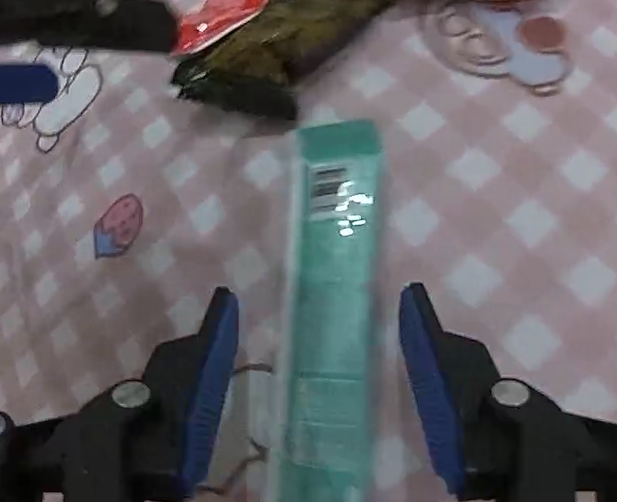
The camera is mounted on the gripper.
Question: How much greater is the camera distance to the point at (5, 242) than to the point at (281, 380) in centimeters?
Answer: ~5.8 cm.

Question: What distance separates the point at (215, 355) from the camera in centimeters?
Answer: ~10.4 cm.

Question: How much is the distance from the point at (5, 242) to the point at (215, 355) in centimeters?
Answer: ~15.7 cm.

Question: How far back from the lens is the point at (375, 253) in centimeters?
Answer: ~14.7 cm.

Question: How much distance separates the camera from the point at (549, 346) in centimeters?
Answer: ~12.3 cm.

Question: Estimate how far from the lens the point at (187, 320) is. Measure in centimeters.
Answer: ~15.9 cm.

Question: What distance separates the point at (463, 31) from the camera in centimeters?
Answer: ~16.4 cm.

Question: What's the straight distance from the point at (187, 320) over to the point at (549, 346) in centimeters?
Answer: ~11.2 cm.

